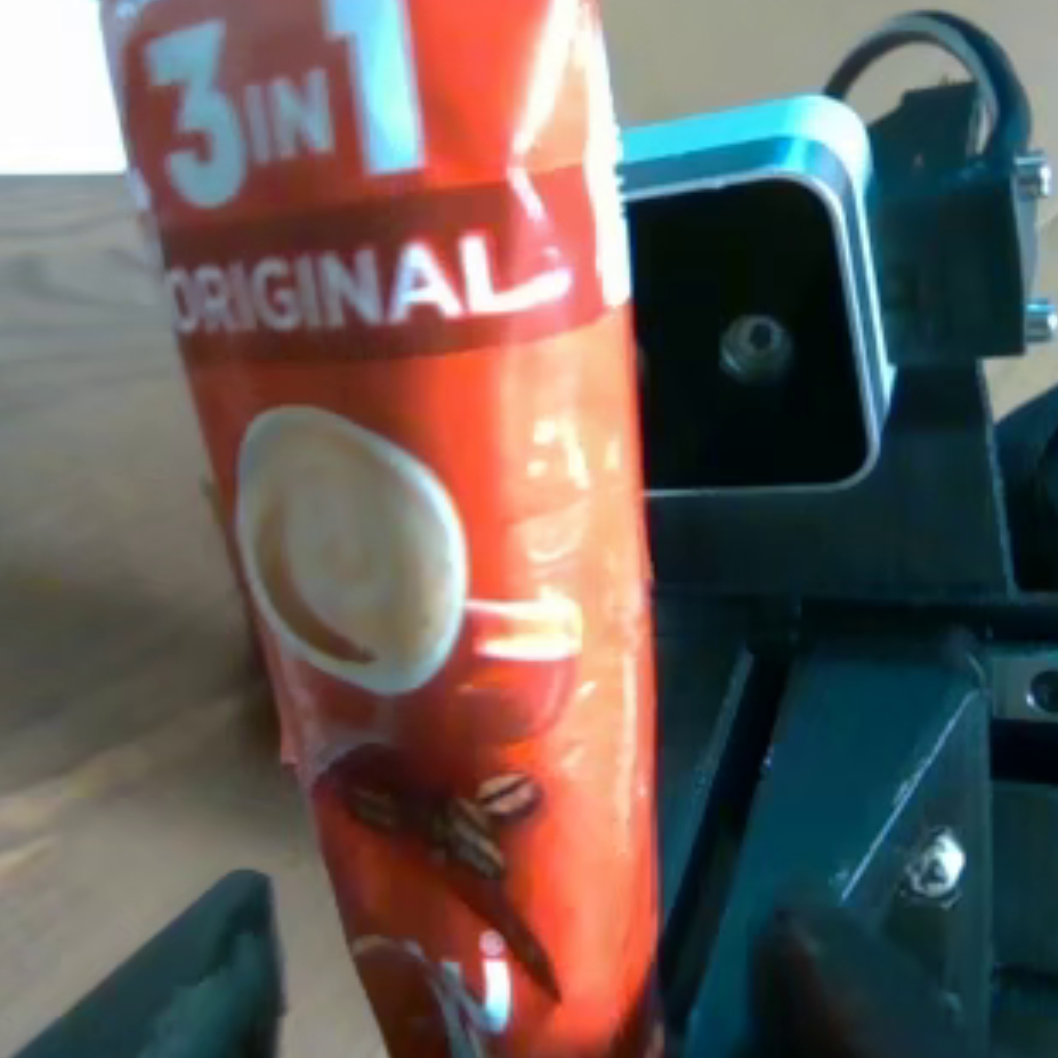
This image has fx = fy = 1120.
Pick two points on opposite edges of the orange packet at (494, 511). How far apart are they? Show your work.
True size ≈ 2.4 cm
Edge pixels: (234, 554), (639, 488)
Size in pixels = √((639 - 234)² + (554 - 488)²) = 410 px
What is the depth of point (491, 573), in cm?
6.0
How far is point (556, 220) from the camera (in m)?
0.06
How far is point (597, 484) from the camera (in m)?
0.06
